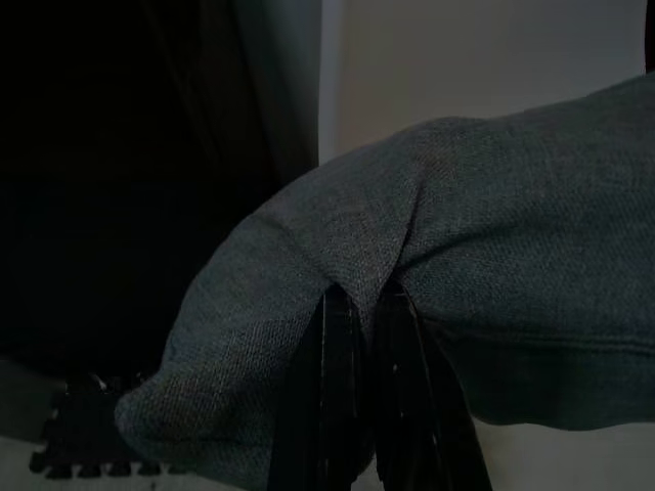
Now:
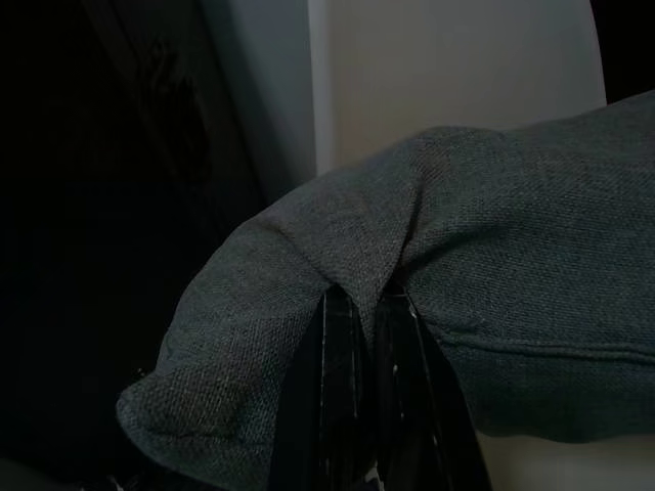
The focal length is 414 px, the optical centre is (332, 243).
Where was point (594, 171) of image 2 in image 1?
on the gripper
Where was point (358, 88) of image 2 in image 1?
out of view
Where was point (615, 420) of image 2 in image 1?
on the gripper
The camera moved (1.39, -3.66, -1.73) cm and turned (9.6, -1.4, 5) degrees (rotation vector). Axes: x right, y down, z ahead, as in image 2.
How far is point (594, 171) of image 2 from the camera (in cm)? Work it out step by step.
Same point in image 1: it moves with the camera, so can't triangulate
Estimated depth: about 10.6 cm
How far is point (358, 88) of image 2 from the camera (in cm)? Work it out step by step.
Same point in image 1: out of view, so can't triangulate
Estimated depth: about 36.0 cm
